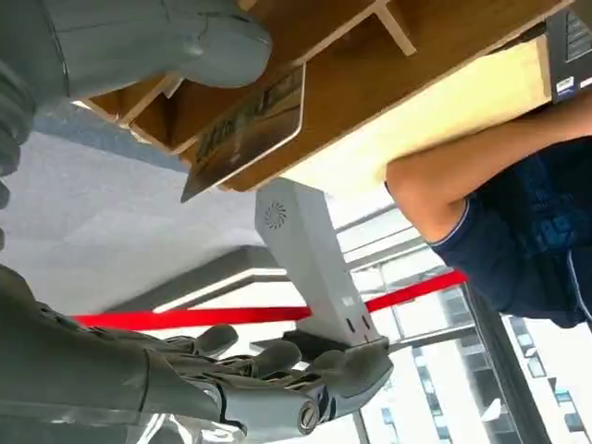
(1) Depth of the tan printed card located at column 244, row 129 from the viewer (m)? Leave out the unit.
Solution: 0.15
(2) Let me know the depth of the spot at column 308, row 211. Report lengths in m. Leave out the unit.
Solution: 1.37
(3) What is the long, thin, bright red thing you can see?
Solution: It is a red strip, like a band or tape, stretched across the scene.
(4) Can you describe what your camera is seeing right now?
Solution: I see a tilted indoor view with grey robotic fingers along the left and bottom, near a brown wooden structure with compartments and a printed card. A white object with a round vent pattern is in the middle, and a red strip runs across the view. A person's bare arm and dark sleeve are on the right, with bright windows behind.
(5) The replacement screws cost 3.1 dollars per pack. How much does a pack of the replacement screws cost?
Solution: A pack of the replacement screws costs 3.1 dollars.
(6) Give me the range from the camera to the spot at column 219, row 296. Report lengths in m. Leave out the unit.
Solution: 3.26
